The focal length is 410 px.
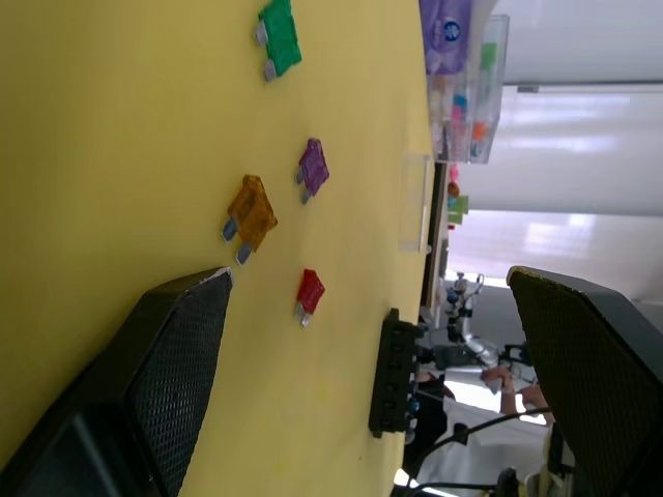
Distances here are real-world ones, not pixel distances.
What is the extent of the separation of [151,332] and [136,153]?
3.1 centimetres

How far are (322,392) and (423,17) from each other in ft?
1.55

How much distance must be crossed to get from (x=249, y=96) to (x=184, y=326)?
0.06 metres

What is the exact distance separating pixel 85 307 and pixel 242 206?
1.93 inches

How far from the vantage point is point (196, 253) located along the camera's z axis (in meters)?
0.09

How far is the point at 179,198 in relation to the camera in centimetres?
8.1

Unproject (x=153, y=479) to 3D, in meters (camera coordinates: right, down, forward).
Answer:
(-0.027, 0.037, 0.062)

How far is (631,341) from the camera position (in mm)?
60

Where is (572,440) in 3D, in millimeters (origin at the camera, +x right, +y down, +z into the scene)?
(44, 35, 71)

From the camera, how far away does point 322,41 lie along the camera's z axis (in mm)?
150

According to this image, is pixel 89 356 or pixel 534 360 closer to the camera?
pixel 89 356

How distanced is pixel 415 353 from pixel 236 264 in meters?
0.27

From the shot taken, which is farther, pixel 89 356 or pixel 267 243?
pixel 267 243

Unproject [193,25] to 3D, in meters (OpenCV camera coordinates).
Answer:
(-0.027, -0.044, 0.081)

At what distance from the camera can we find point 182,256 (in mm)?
84

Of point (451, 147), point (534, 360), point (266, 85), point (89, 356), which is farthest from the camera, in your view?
point (451, 147)

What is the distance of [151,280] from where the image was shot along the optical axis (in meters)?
0.07

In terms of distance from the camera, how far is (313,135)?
151 mm

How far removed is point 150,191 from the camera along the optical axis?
73 millimetres

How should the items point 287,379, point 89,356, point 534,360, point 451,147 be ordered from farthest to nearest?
point 451,147 → point 287,379 → point 534,360 → point 89,356

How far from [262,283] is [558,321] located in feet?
0.26

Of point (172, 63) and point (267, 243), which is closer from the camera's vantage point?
point (172, 63)

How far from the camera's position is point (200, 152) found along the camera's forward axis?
0.09 meters
